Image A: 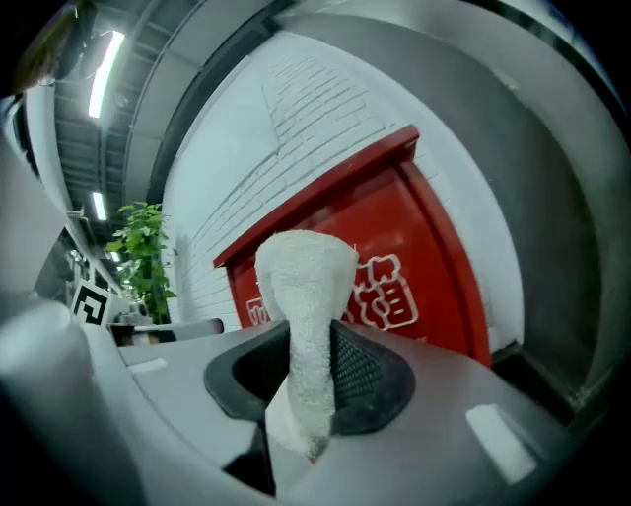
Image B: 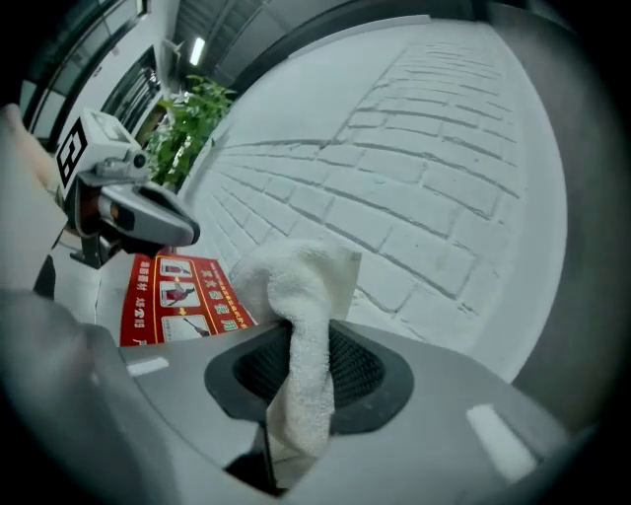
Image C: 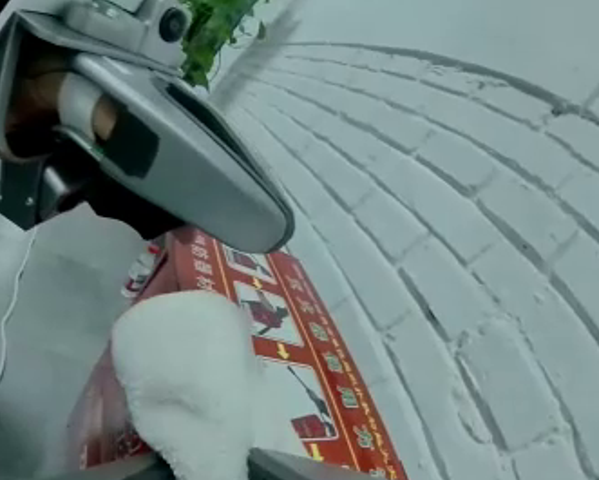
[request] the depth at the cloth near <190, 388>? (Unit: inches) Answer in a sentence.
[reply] The cloth near <190, 388> appears at a camera distance of 3.0 inches.
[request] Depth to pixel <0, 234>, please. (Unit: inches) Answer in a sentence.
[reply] Pixel <0, 234> lies at roughly 22.8 inches from the camera.
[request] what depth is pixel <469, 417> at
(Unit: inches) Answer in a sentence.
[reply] Judging by eye, pixel <469, 417> is 8.7 inches from the camera.
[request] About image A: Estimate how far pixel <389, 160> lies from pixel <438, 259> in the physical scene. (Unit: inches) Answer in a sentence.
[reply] A string stretched from pixel <438, 259> to pixel <389, 160> would measure 4.0 inches.
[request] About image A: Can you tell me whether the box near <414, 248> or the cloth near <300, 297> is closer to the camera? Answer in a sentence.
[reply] When the box near <414, 248> and the cloth near <300, 297> are compared by distance to the camera, the closer is the cloth.
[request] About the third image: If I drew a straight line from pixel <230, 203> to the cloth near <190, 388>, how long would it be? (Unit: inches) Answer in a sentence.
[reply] The actual distance between pixel <230, 203> and the cloth near <190, 388> is close to 2.7 inches.
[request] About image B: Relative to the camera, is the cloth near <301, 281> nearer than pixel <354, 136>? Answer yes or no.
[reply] yes
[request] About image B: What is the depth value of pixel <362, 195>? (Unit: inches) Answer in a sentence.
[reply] From where the picture was taken, pixel <362, 195> is about 9.7 inches away.
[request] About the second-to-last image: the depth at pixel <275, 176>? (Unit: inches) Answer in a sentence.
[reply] The distance between the lens and pixel <275, 176> is 15.9 inches.
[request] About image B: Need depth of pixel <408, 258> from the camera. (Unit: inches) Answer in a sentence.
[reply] Seen from the camera, pixel <408, 258> lies at a depth of 7.3 inches.
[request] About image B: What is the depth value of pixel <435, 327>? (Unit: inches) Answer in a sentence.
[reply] Pixel <435, 327> appears at a camera distance of 5.7 inches.
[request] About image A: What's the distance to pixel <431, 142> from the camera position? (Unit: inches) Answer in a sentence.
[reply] The distance from the camera to pixel <431, 142> is 10.3 inches.
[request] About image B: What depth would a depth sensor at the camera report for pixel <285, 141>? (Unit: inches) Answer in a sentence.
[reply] The camera is separated from pixel <285, 141> by 16.9 inches.
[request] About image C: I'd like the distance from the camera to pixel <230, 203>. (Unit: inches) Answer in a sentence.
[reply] Relative to the camera, pixel <230, 203> sits at a depth of 3.9 inches.
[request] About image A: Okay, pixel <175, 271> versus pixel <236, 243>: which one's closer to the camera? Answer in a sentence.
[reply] Out of pixel <175, 271> and pixel <236, 243>, closest to the camera is pixel <236, 243>.
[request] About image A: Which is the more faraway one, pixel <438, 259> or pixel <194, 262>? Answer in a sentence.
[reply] Measured from the camera, the farther of pixel <438, 259> and pixel <194, 262> is pixel <194, 262>.
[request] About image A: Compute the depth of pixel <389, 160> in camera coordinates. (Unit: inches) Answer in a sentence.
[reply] Pixel <389, 160> appears at a camera distance of 4.9 inches.
